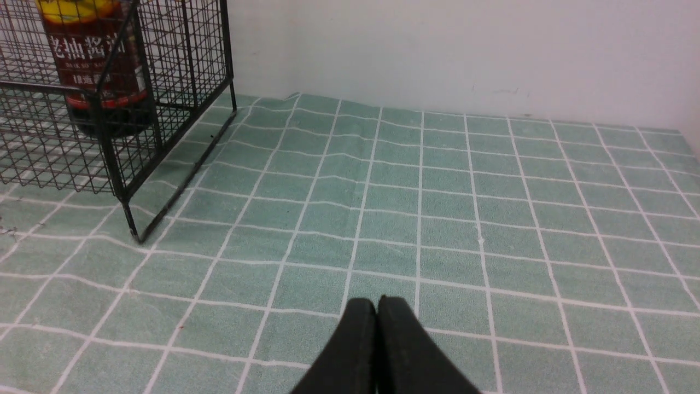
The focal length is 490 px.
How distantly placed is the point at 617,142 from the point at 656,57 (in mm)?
94

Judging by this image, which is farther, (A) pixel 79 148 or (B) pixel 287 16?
(B) pixel 287 16

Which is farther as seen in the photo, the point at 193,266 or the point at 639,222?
the point at 639,222

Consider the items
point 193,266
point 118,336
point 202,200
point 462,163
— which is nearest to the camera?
point 118,336

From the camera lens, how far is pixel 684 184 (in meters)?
0.47

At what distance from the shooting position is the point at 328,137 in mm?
497

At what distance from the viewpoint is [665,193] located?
454mm

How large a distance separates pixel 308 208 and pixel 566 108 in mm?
335

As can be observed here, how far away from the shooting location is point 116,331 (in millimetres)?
295

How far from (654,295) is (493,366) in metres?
0.14

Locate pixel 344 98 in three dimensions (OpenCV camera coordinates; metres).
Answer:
(-0.007, -0.119, 0.572)

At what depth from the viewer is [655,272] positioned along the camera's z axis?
1.209ft

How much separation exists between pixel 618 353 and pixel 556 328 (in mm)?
37

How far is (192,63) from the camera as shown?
0.49m

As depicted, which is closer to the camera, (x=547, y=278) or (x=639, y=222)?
(x=547, y=278)

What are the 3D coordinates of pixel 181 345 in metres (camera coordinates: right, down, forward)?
(-0.099, 0.083, 0.290)

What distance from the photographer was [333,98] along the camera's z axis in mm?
571

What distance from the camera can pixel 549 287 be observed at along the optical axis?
35.1 cm

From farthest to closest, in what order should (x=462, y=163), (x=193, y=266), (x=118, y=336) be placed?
(x=462, y=163), (x=193, y=266), (x=118, y=336)

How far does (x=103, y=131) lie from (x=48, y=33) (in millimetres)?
151

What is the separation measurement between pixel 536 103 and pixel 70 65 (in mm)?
461

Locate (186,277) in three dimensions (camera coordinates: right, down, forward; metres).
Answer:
(-0.110, 0.051, 0.334)

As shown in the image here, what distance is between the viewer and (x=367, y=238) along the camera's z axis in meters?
0.38
